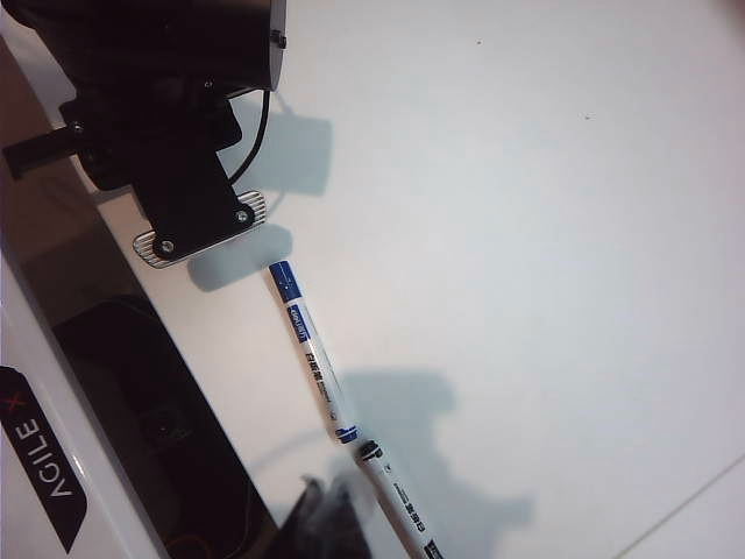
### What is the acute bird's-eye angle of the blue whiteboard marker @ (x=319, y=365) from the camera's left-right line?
approx. 67°

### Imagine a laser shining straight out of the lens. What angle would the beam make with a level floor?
approx. 78°

